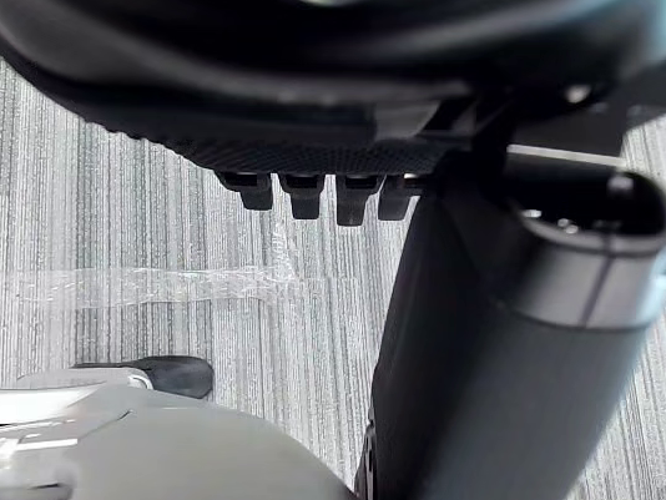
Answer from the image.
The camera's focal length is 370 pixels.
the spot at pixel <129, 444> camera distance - 3.2 inches.
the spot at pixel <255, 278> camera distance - 22.3 inches.
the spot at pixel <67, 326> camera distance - 19.5 inches.
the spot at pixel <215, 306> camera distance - 21.9 inches.
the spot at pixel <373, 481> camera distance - 2.7 inches.
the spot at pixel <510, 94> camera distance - 1.8 inches.
